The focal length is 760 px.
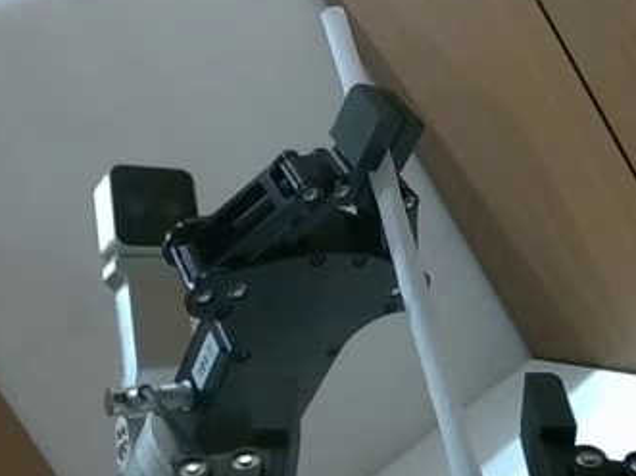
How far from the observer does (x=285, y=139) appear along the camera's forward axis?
34.47 inches

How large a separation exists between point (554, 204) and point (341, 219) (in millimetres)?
533

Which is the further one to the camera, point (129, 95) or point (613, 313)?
point (129, 95)

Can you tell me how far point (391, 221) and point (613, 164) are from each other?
1.504 feet

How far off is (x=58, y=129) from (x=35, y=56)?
79 millimetres

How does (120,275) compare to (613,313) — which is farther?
(613,313)

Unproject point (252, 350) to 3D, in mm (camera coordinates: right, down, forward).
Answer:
(-21, 36, 245)

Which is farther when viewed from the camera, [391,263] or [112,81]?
[112,81]

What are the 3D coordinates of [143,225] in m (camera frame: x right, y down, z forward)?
(-0.078, -0.006, 0.343)

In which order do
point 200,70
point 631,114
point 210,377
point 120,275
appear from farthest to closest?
point 200,70 → point 631,114 → point 120,275 → point 210,377

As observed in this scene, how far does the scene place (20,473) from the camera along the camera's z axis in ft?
2.627

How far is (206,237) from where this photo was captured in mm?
223

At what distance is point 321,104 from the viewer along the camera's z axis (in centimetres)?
88.9

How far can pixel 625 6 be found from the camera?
0.506 m

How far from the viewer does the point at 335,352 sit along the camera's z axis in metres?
0.265

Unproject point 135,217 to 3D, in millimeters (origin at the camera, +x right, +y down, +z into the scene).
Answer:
(-81, -9, 342)

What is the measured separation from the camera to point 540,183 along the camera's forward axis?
2.345 feet

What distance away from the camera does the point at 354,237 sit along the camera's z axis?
0.234 meters

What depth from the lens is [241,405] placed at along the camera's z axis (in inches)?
10.31

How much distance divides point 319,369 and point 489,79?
19.58 inches

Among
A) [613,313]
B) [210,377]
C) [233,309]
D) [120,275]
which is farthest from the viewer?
[613,313]

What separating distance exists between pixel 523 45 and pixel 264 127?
341 millimetres
